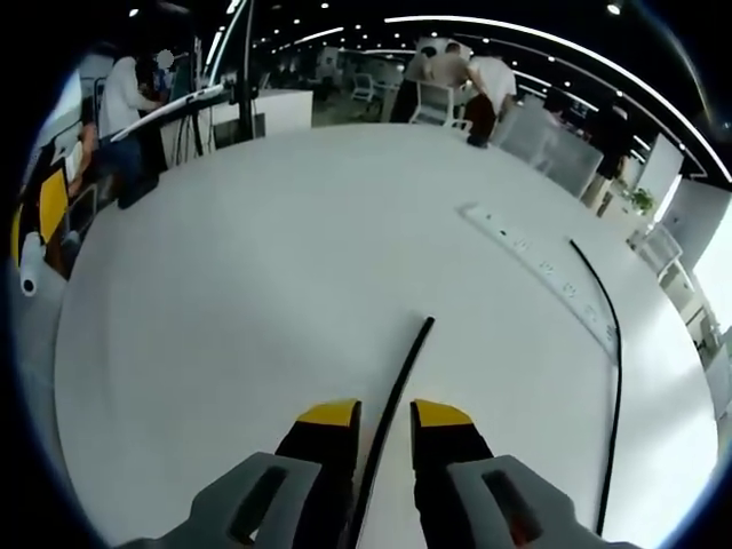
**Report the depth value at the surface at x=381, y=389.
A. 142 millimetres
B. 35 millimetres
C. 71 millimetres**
A

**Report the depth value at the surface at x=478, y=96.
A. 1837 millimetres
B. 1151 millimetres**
A

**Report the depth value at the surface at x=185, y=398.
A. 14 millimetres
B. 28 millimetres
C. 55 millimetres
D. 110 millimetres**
D

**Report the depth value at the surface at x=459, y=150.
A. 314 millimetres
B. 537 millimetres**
B

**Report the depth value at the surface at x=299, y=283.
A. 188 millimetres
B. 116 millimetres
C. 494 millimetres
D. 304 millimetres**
A

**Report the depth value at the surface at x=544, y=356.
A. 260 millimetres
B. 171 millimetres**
B

